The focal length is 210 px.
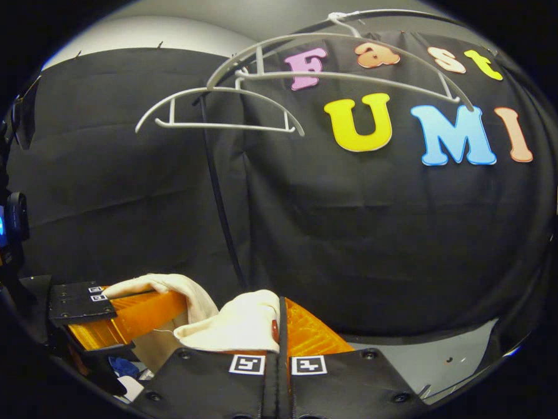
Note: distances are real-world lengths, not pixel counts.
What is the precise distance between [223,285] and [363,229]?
0.73 meters

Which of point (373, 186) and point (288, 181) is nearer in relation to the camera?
point (373, 186)

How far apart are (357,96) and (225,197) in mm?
893

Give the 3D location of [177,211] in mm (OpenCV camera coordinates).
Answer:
(-425, 5, 761)

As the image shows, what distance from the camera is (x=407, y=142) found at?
66.3 cm

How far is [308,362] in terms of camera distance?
0.06 m

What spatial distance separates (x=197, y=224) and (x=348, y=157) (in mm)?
740

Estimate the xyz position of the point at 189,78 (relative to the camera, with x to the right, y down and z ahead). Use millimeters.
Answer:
(-493, -825, 798)

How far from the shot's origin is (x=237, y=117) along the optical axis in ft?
3.59

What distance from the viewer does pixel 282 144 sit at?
0.97m

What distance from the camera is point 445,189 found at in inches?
23.20

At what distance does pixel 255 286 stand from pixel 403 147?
1.16 m

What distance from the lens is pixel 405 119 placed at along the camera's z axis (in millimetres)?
648

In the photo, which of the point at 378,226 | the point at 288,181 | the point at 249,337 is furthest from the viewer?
the point at 288,181

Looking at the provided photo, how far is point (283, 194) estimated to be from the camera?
0.98m

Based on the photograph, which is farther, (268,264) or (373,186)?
(268,264)

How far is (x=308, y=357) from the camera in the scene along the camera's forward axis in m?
0.06

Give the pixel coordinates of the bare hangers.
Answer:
(227, 104)
